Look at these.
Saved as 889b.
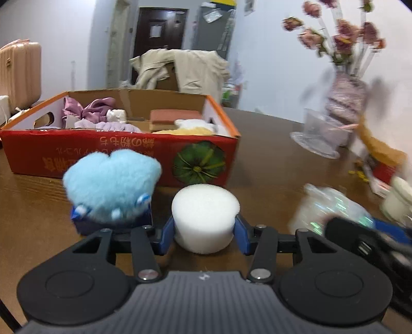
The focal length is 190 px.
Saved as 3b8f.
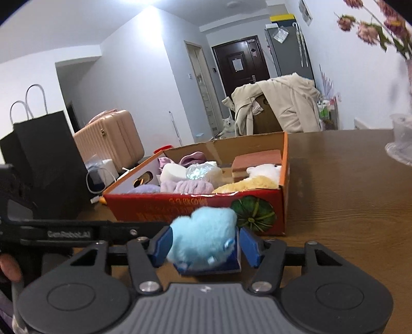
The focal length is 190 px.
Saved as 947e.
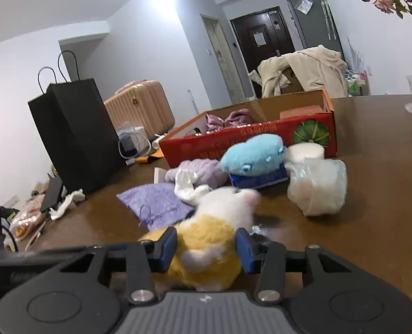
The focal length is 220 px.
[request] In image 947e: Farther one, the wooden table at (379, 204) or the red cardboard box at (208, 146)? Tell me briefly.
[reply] The red cardboard box, I'd say.
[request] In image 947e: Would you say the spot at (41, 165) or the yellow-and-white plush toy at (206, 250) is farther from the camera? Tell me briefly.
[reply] The spot at (41, 165) is the farther one.
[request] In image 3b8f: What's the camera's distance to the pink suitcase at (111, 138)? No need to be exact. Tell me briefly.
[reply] 61 centimetres.
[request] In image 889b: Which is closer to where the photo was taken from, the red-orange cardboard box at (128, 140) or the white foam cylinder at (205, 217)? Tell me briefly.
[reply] The white foam cylinder is closest.
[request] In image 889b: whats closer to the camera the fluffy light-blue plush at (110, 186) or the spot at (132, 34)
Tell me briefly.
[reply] That would be the fluffy light-blue plush at (110, 186).
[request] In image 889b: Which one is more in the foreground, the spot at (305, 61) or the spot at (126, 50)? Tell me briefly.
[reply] It's the spot at (305, 61).
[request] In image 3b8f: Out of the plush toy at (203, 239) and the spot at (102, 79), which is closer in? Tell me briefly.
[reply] The plush toy at (203, 239), it seems.
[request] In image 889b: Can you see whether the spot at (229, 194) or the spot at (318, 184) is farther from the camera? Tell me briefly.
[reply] I'd go with the spot at (318, 184).
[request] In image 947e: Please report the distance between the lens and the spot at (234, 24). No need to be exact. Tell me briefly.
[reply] It's about 405 centimetres away.
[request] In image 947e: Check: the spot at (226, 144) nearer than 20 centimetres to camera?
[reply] No.
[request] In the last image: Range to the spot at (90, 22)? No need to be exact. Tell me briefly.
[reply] I'd estimate 264 centimetres.
